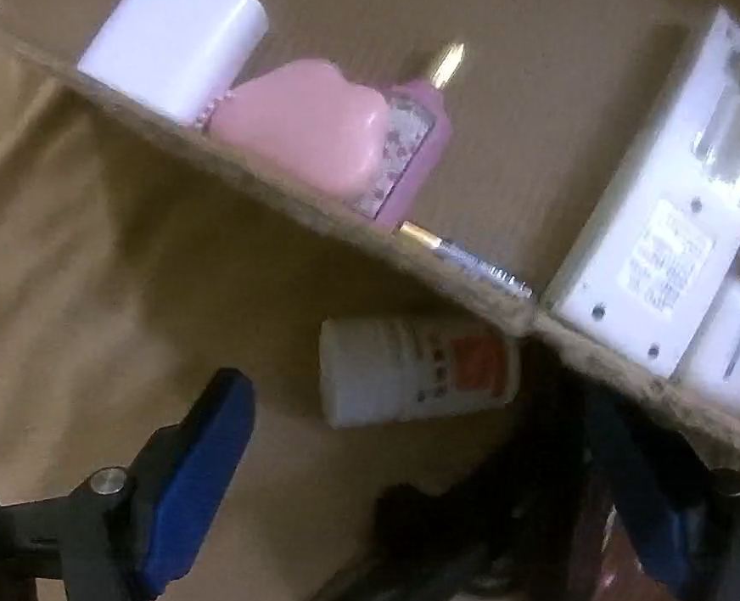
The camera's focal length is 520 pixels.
In the real scene, point (114, 304) and point (738, 275) are separated by 19.5cm, point to point.
From the lens, point (114, 304) is about 13.1cm away.
Measured from the camera, point (34, 177) is 13.0cm away.
Measured point to point, point (70, 115) and point (280, 373) are 9.9cm apart.
The depth at point (738, 275) is 14.6cm.
A straight line from point (34, 177) to point (664, 598) would be 24.5cm long.
From where the picture was taken, point (664, 598) is about 14.1cm away.
